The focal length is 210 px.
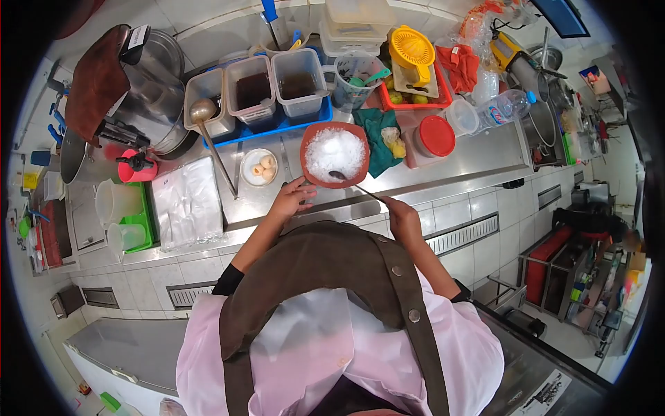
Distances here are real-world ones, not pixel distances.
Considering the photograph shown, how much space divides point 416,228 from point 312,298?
288 millimetres

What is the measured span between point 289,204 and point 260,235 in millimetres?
85

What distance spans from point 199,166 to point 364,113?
49.5cm

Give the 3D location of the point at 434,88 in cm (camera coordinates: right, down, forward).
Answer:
(29.6, -36.2, 51.1)

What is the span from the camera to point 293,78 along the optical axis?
53.1 centimetres

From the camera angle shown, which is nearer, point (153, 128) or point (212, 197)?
point (153, 128)

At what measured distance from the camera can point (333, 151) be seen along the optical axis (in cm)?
49.5

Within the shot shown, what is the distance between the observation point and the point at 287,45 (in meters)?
0.44

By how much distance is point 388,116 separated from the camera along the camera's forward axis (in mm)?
569

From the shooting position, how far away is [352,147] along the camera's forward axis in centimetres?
52.4

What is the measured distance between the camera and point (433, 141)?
0.48 meters

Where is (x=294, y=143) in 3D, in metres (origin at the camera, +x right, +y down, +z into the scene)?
(-0.109, -0.182, 0.558)

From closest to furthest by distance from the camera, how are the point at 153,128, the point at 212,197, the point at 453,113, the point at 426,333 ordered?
the point at 426,333
the point at 153,128
the point at 453,113
the point at 212,197

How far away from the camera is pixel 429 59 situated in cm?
45.1

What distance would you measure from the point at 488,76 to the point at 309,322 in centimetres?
81.3

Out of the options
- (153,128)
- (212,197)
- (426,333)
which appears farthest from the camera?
(212,197)

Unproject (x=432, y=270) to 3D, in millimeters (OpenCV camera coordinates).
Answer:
(197, 123, 388)

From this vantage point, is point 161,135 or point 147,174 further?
point 147,174

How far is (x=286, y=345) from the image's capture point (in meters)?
0.17

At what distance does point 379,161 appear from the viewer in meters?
0.57

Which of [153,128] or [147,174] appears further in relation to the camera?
[147,174]

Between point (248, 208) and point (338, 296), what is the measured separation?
428 millimetres

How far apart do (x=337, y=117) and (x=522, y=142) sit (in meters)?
0.86
